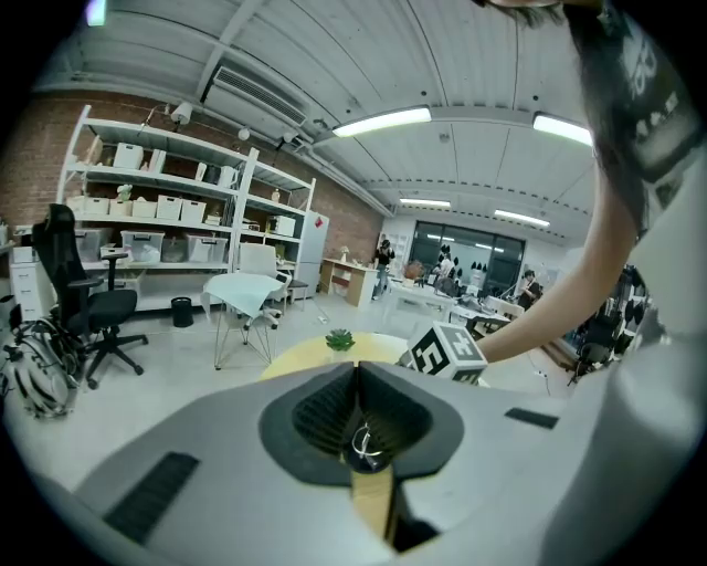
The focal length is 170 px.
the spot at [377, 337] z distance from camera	0.58 meters
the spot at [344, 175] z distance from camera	2.95 meters
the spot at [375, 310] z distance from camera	3.12 meters
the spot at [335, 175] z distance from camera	2.96 meters
